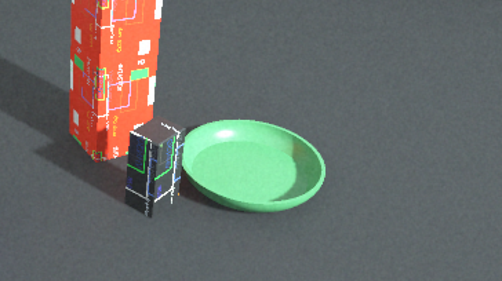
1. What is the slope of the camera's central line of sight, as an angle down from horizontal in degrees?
32
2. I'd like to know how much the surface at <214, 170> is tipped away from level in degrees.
0
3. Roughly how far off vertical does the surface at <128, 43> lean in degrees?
0
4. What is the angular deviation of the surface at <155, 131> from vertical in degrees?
90
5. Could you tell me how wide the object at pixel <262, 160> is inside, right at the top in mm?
91
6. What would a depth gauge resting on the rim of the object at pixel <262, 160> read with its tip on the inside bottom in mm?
12
